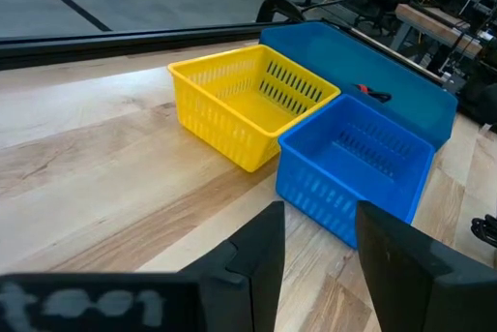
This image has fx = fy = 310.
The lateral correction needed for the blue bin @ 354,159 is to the right.
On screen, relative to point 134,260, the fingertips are higher.
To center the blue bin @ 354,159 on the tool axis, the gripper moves 5.6 cm right and 6.4 cm down.
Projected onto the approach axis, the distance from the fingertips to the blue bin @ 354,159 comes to 23.9 cm.
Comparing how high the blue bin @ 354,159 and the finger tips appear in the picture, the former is higher.
